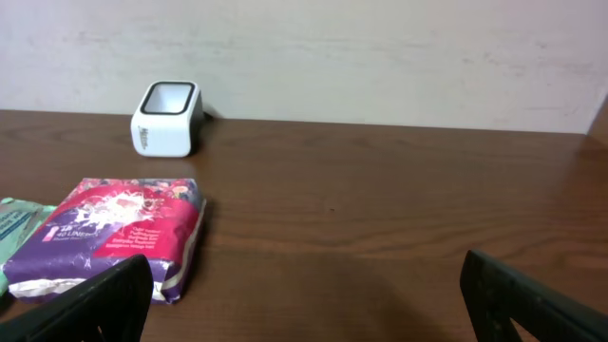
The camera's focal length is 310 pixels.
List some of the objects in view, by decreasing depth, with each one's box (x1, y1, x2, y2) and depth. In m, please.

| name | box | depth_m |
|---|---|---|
| white plastic device | [130, 81, 203, 157] | 0.445 |
| pink and purple package | [3, 179, 205, 303] | 0.264 |

